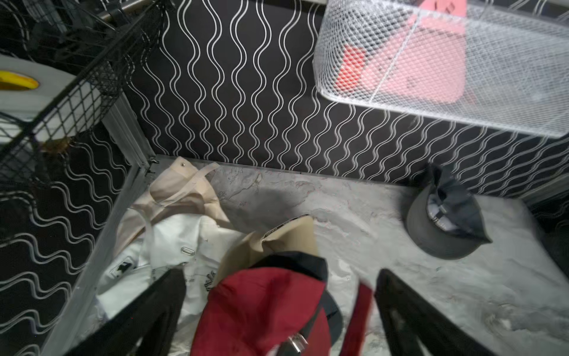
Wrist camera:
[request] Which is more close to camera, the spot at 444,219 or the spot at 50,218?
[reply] spot at 50,218
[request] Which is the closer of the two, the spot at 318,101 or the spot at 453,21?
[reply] spot at 453,21
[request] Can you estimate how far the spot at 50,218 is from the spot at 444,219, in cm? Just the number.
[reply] 82.6
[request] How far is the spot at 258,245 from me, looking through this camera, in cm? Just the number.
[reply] 31.4
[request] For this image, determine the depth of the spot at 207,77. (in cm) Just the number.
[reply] 40.0
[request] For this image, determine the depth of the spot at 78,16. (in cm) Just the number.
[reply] 23.2
